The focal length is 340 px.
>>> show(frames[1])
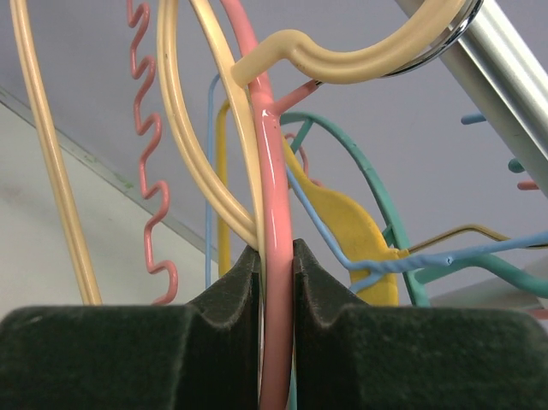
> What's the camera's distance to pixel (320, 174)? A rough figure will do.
Approximately 53 cm
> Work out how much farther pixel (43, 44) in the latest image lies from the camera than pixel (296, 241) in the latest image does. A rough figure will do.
Approximately 36 cm
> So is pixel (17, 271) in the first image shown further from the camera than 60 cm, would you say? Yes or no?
No
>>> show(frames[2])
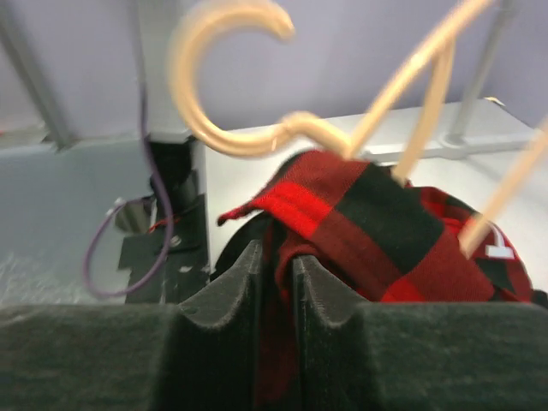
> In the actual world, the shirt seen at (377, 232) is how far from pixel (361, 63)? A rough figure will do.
Approximately 71 cm
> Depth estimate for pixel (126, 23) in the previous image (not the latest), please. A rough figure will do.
Approximately 45 cm
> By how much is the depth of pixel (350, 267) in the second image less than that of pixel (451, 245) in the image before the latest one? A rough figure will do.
39 cm
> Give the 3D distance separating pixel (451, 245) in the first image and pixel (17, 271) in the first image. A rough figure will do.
Approximately 64 cm
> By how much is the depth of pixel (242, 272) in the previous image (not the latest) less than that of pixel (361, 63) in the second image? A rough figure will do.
66 cm
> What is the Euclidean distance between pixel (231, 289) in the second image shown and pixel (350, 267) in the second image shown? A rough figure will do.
Approximately 7 cm
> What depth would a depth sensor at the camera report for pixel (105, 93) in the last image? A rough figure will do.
Approximately 69 cm
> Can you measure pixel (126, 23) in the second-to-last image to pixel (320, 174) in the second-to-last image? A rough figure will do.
Approximately 35 cm
